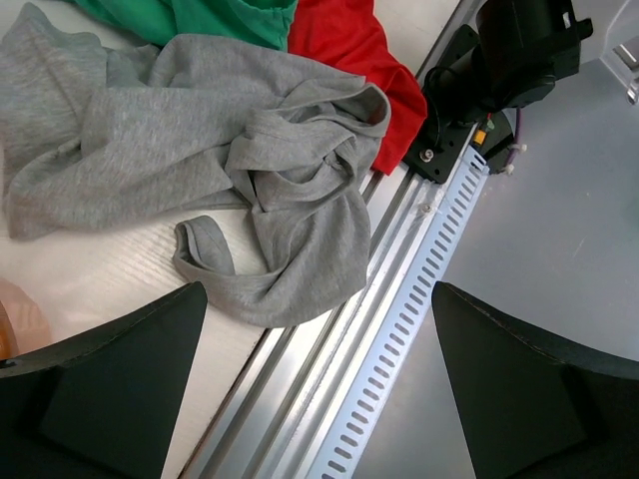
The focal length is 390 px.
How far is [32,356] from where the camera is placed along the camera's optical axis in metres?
0.080

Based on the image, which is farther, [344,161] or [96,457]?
[344,161]

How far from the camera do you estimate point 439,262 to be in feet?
1.306

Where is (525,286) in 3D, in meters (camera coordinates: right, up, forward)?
(0.231, -0.047, 0.441)

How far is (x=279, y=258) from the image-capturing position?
31.2 centimetres

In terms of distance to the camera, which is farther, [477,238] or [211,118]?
[477,238]

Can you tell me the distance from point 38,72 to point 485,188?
414mm

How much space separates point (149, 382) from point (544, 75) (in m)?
0.351

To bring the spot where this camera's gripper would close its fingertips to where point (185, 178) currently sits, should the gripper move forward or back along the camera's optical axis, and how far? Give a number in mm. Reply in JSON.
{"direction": "forward", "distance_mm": 122}

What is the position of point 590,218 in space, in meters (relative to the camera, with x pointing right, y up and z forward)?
(0.348, 0.036, 0.502)

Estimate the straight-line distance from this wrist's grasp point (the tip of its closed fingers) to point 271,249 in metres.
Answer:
0.166

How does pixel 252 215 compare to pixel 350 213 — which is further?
pixel 350 213

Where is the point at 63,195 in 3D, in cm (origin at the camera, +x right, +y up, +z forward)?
(-15.4, 3.0, 23.2)

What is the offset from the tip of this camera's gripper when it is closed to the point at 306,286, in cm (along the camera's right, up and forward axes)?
(-1.1, -1.6, 16.8)

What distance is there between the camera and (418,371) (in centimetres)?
37.2

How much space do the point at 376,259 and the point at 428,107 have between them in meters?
0.170

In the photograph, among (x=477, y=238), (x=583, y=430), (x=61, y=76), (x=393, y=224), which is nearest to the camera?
(x=583, y=430)

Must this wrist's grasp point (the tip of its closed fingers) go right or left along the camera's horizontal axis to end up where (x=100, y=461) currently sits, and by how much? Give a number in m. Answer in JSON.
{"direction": "left", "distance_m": 0.045}

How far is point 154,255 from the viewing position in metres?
0.297

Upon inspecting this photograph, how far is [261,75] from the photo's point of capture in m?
0.307

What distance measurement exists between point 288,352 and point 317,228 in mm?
106

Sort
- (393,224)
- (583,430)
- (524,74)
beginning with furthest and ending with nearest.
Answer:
(393,224) > (524,74) > (583,430)

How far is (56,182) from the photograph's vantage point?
22.7 cm

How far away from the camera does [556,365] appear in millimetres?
72

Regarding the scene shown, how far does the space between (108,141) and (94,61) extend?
0.069 meters

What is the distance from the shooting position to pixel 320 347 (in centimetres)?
33.7
